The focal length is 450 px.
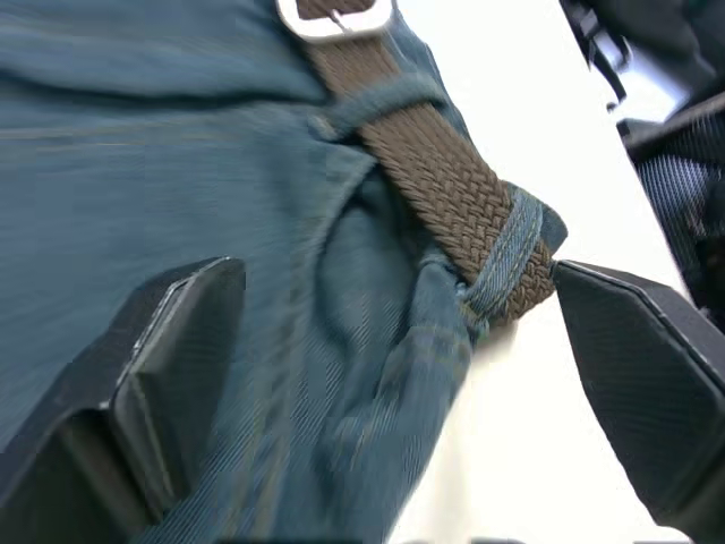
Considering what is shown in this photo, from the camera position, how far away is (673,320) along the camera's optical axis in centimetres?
6.7

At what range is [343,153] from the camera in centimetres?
15.2

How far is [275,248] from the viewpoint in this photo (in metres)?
0.13

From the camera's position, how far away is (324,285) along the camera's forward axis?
0.13m

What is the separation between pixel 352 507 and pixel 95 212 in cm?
10.1

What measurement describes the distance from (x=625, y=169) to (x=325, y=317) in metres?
0.24

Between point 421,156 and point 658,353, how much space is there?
0.10 meters

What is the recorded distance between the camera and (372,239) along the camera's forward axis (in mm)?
147

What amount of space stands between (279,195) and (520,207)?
3.10 inches

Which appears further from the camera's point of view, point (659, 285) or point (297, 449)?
point (297, 449)

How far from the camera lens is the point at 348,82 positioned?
16.5 centimetres

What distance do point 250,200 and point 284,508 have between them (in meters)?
0.09

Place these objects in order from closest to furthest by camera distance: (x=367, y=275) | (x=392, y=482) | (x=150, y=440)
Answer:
(x=150, y=440), (x=392, y=482), (x=367, y=275)

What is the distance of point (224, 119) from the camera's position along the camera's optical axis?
0.15 meters

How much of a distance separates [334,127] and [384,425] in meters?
0.10

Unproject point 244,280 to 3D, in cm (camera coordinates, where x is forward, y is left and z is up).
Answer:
(9.9, 2.6, -0.2)

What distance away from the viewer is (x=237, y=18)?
0.17 metres

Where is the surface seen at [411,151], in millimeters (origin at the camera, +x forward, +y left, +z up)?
(155, -17, 41)

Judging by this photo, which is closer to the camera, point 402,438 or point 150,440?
point 150,440

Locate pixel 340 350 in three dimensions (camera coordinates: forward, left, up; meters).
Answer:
(0.125, 0.006, -0.022)

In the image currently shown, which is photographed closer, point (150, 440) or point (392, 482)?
point (150, 440)

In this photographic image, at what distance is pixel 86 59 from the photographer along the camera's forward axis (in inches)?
5.32

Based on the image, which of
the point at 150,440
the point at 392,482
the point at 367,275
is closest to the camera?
the point at 150,440
